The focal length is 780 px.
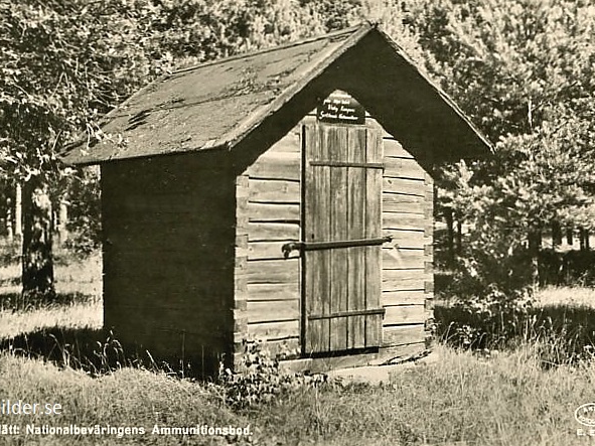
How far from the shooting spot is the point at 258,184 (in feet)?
29.8

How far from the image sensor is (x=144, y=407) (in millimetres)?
7721

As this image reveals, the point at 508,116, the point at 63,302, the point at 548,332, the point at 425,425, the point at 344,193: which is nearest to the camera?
the point at 425,425

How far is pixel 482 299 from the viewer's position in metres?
14.5

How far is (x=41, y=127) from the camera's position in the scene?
10.5m

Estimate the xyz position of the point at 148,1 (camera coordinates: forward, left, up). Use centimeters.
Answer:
(1573, 301, 447)

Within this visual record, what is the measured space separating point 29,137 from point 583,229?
1560cm

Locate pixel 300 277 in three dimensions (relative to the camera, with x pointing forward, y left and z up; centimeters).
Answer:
(944, -4, -66)

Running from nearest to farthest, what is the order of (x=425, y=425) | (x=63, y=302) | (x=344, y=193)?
(x=425, y=425), (x=344, y=193), (x=63, y=302)

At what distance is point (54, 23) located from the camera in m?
10.3

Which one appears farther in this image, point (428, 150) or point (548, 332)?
point (548, 332)

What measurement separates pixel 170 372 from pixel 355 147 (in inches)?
141

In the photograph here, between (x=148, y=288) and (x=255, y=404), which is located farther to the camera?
(x=148, y=288)

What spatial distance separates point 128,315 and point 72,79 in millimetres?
3424

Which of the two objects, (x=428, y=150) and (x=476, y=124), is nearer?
(x=428, y=150)

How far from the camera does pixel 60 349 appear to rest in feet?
36.6

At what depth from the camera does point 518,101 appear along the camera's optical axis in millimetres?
19623

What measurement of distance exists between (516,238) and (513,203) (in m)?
0.92

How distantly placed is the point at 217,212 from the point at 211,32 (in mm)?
10847

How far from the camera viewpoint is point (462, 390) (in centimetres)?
851

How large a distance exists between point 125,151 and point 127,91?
227 inches

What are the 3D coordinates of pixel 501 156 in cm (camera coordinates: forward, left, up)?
(1964, -509, 166)

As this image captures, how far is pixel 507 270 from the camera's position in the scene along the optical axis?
64.0 ft
